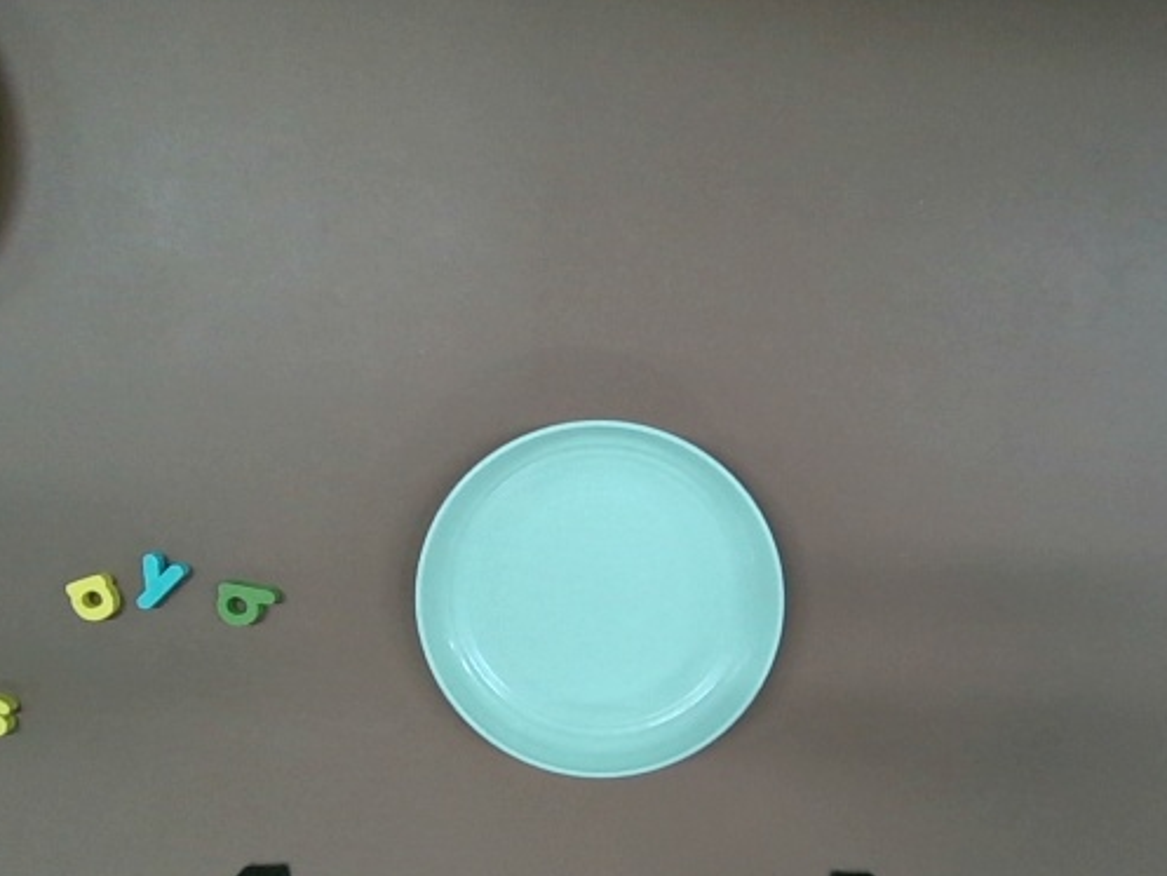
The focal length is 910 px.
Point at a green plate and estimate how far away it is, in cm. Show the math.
Pixel: (602, 597)
Opposite edges: (416, 600), (785, 600)
Size in the image = 785 - 416 = 369 px
Actual size ≈ 19.9 cm
Depth = focal length · actual size / size in the image = 910 · 19.9 / 369 = 49.1 cm
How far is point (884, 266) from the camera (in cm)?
47.6
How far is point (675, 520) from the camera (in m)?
0.501
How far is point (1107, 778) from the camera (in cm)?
53.4
